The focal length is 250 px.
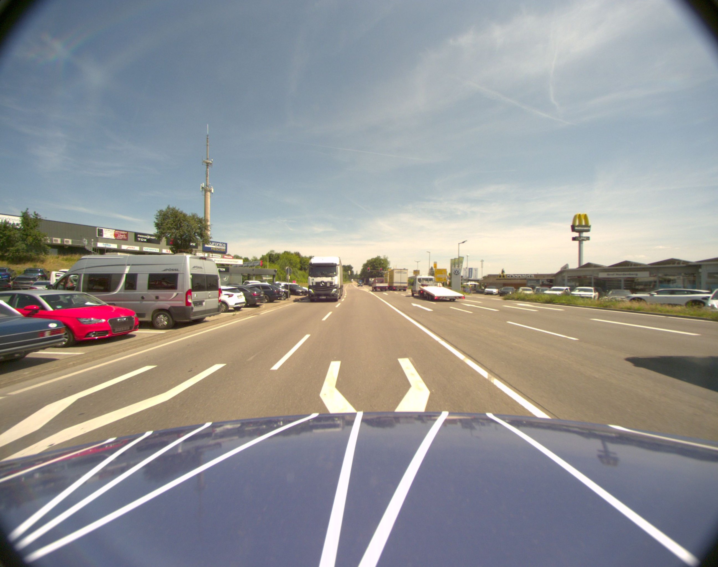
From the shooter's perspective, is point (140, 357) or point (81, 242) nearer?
point (140, 357)

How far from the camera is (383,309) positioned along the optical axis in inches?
585

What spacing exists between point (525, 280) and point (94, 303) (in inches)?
2273

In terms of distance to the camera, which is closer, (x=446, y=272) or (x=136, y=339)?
(x=136, y=339)

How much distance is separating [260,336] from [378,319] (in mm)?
4971

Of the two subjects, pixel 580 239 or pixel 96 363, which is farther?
pixel 580 239

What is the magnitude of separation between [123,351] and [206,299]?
146 inches

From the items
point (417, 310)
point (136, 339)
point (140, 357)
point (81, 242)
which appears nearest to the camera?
point (140, 357)

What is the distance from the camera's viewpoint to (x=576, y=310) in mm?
13762

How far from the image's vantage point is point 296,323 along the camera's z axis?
10.6 metres

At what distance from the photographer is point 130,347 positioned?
7093mm

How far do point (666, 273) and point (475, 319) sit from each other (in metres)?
28.7

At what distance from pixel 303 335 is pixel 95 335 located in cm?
530

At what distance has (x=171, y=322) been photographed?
8.81 m

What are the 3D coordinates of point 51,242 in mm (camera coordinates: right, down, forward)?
(-51258, -7224, 41817)

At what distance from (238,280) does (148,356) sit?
28.2 m

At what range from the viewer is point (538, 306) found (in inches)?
638

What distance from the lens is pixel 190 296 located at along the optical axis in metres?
8.92

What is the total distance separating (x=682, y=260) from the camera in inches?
924

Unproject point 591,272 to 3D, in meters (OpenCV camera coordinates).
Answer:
(26.16, -1.61, 28.52)

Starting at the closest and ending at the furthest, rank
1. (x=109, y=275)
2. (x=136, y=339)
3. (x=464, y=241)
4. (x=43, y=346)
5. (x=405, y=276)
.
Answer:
(x=43, y=346) < (x=136, y=339) < (x=109, y=275) < (x=464, y=241) < (x=405, y=276)

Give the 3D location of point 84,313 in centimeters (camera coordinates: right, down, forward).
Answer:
(-759, 75, 693)

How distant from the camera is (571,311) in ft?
42.8
